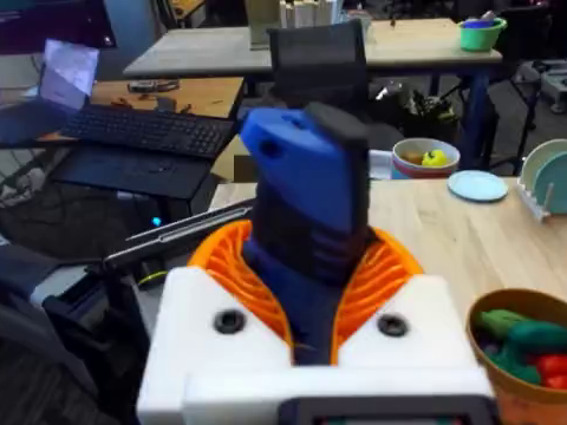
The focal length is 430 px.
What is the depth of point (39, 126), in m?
1.517
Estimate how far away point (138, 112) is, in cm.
113.7
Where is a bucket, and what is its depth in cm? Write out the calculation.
Position in the image: (477, 37)
Endpoints: (461, 37), (498, 34)
Size in the image = √((498 − 461)² + (37 − 34)²) = 37 px
True size ≈ 17.4 cm
Depth = focal length × true size ÷ size in the image = 430 × 17.4 ÷ 37 = 202.2 cm
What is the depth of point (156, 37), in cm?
295.4
